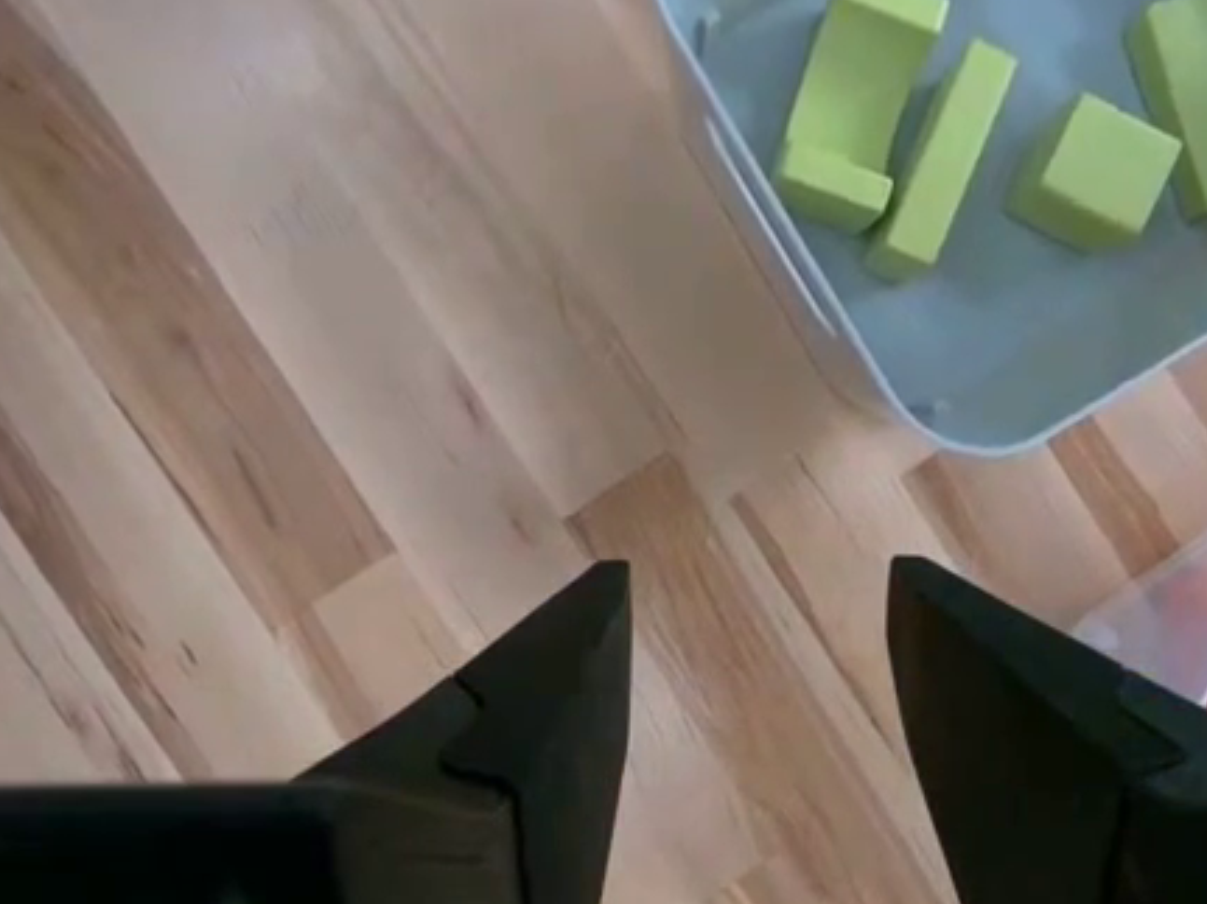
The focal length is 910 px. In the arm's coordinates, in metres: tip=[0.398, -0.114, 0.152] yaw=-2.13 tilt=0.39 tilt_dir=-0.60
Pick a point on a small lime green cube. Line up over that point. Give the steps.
Small lime green cube: pixel (1096, 172)
Spot straight below the gripper: (713, 518)
Error right in the image ≈ 0.100 m
Error up in the image ≈ 0.095 m
Image right, in the arm's axes = (cos(yaw), sin(yaw)) = (cos(-2.13), sin(-2.13)) = (-0.531, -0.848)
Image up, in the arm's axes = (-sin(yaw), cos(yaw)) = (0.848, -0.531)
Move = error right * image right + error up * image up = 0.100 * (-0.531, -0.848) + 0.095 * (0.848, -0.531) = (0.027, -0.135) m
New position = tip + move = (0.398, -0.114) + (0.027, -0.135) = (0.425, -0.249) m
Length of the move = sqrt(0.027^2 + (-0.135)^2) = 0.138 m
Lined up already (within 0.02 m)? 0.138 >= 0.02, so no
